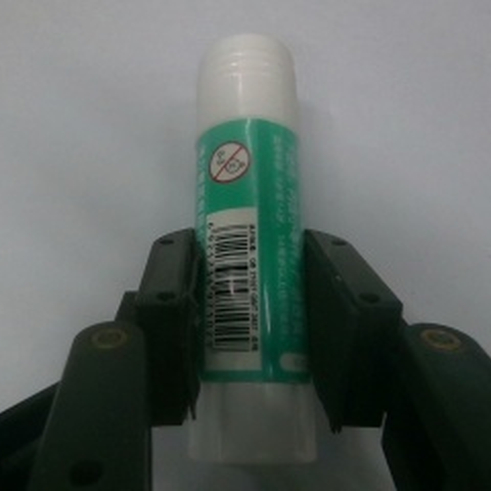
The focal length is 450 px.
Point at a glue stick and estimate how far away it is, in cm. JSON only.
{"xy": [254, 426], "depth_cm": 7.1}
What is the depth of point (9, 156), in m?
0.125
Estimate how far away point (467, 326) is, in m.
0.110
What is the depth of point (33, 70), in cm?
13.5
